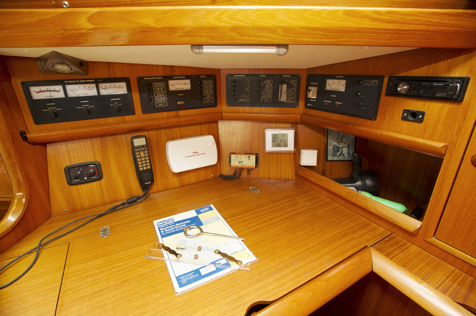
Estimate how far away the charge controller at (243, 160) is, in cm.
116.6
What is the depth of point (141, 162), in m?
0.94
